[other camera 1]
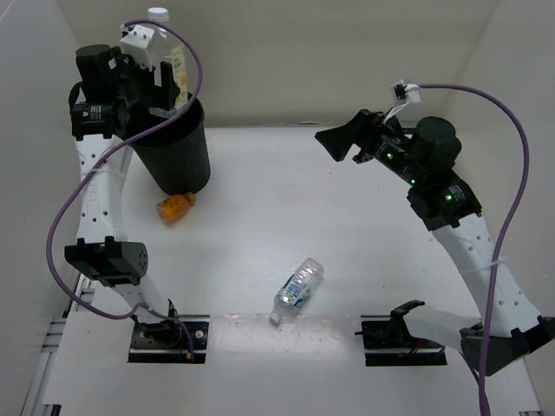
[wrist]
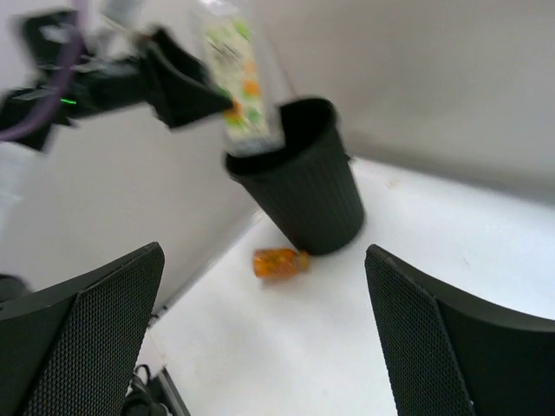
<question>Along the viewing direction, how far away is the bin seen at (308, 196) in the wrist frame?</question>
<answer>62.6 cm</answer>
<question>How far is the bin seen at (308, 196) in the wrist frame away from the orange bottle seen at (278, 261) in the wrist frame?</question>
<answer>17.1 cm</answer>
